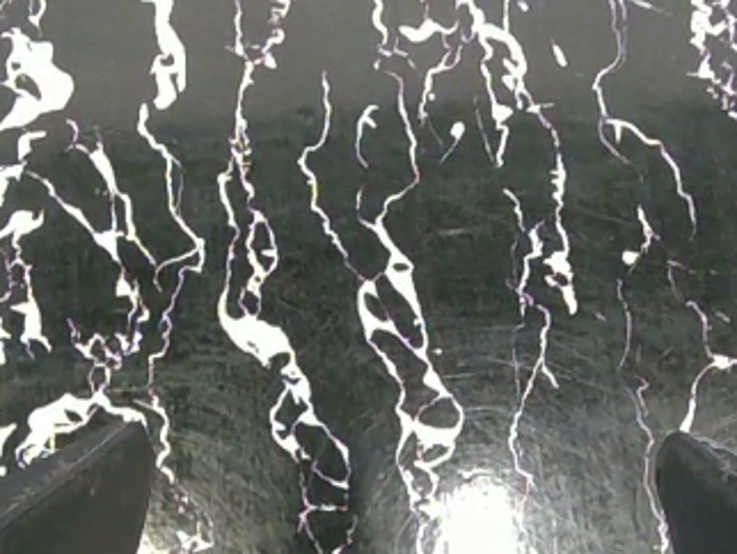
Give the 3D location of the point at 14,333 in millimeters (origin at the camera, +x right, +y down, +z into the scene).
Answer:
(-134, 22, 346)

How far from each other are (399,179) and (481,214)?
0.037 meters

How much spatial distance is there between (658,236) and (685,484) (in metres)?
0.256

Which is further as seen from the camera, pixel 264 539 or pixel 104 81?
pixel 104 81

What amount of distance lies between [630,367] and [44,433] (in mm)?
230

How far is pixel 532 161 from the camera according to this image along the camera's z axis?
380 mm

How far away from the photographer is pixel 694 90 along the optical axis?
39.5cm

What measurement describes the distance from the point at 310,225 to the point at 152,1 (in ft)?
0.389

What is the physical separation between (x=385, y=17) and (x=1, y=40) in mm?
159

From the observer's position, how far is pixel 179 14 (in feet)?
1.270

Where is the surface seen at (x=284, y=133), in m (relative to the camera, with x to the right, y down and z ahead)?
(-0.034, -0.058, 0.376)

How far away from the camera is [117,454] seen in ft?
0.435

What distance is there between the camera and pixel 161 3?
0.388 metres

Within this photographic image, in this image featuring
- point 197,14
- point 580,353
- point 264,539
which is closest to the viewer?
point 264,539

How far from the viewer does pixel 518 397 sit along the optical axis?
352 millimetres

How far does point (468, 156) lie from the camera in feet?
1.243

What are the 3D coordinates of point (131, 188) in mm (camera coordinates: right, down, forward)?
(-94, -35, 365)

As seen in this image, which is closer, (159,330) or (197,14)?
(159,330)

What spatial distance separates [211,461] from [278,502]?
30mm

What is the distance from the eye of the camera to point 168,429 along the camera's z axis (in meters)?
0.340

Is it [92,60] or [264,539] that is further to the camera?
[92,60]

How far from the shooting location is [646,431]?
35.2 cm

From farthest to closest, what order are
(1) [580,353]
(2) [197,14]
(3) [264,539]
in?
1. (2) [197,14]
2. (1) [580,353]
3. (3) [264,539]
